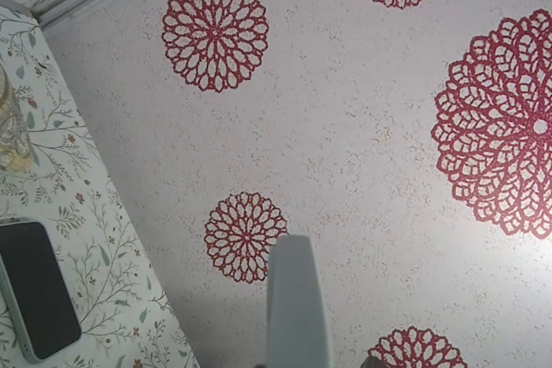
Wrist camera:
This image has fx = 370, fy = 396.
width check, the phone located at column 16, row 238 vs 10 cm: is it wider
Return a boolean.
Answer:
False
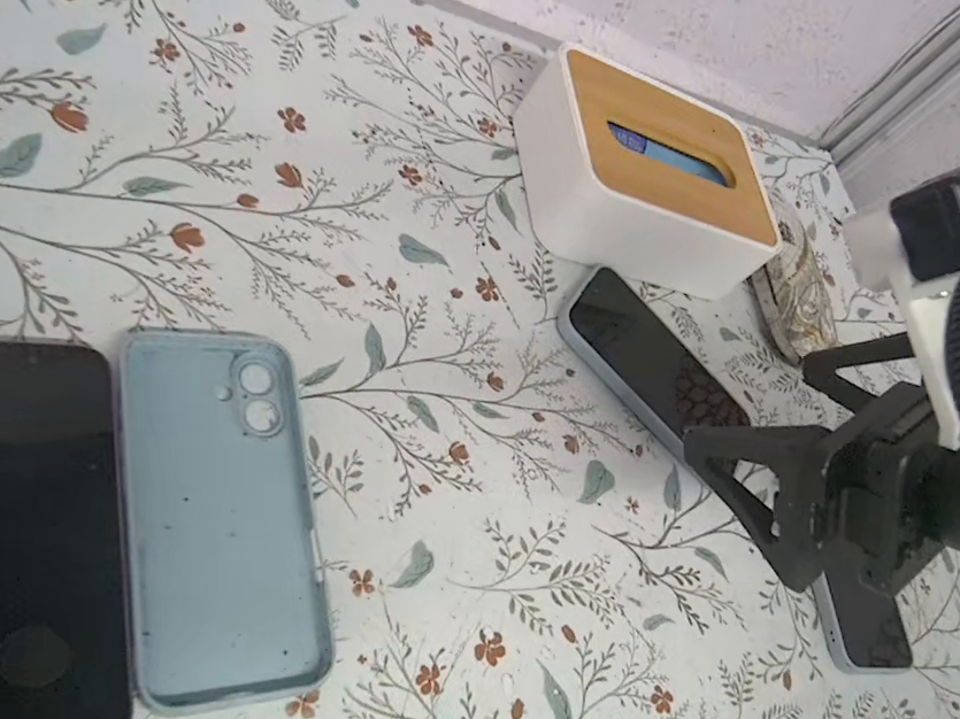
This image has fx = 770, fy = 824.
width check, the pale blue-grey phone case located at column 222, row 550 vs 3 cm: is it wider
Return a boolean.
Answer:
True
